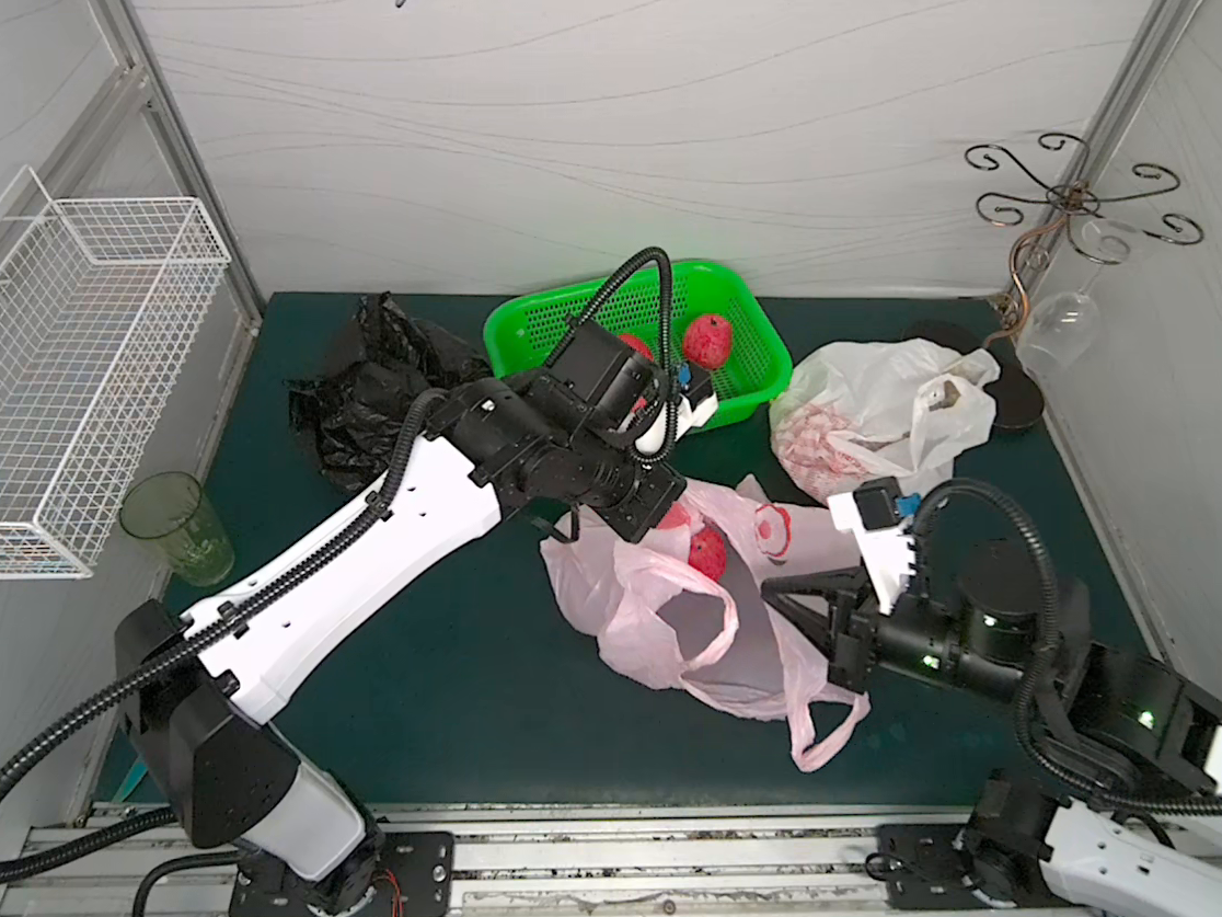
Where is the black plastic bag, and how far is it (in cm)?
(385, 373), 97.6 cm
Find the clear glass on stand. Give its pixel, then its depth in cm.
(1065, 320), 89.2 cm
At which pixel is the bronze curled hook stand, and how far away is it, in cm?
(1099, 232), 83.1 cm
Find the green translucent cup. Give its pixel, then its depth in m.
(163, 507), 0.858 m
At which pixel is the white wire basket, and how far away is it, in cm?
(6, 416), 70.4 cm
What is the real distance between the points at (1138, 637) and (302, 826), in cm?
88.3
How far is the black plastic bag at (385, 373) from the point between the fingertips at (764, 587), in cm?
54.0
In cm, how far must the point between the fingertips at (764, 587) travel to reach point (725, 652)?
7.5
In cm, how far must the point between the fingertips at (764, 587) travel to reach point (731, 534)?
8.8
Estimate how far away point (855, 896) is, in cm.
74.1
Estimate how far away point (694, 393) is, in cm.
65.1
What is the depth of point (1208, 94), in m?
0.890
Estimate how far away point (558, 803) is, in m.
0.814
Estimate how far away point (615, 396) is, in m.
0.573
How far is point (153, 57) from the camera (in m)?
0.955
